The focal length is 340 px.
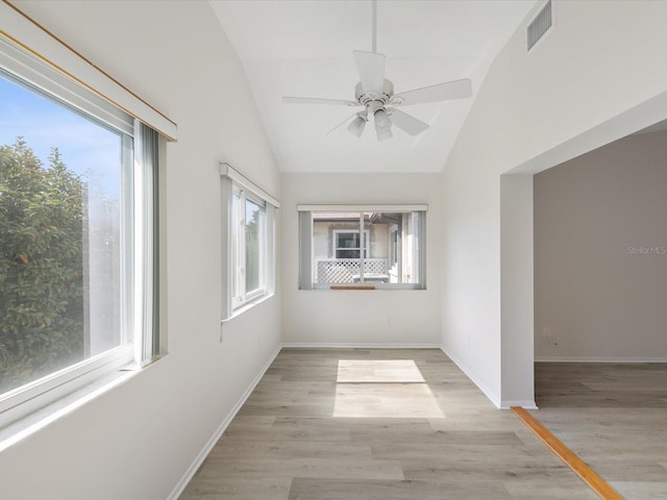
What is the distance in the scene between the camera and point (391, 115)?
7.78ft

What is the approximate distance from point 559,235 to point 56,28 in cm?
464

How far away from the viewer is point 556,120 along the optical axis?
2.15 meters

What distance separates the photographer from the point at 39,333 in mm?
1150

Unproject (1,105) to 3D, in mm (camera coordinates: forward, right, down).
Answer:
(1021, -993, -432)

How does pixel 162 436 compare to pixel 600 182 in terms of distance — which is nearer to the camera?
pixel 162 436

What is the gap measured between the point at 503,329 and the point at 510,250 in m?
0.68

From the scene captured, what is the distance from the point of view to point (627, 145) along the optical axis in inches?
157

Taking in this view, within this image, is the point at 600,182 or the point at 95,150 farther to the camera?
the point at 600,182

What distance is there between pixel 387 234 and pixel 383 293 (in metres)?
0.86

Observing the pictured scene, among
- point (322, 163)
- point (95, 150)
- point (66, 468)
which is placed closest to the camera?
point (66, 468)

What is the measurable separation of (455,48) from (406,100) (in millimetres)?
1160

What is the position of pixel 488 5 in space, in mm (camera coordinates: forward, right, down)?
(2363, 1071, -1691)

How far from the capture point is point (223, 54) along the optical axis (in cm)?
255

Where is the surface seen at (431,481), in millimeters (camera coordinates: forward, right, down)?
(1997, 576, 1356)

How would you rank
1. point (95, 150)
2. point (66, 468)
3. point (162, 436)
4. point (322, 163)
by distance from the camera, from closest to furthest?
point (66, 468) < point (95, 150) < point (162, 436) < point (322, 163)

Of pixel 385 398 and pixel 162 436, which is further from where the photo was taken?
pixel 385 398

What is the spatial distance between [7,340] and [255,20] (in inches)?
97.8

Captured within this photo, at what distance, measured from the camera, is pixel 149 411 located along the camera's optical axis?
5.30ft

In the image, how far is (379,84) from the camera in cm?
201

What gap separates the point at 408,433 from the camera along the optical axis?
8.19ft

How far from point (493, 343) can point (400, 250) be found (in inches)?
85.6

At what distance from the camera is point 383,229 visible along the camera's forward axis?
16.4 feet
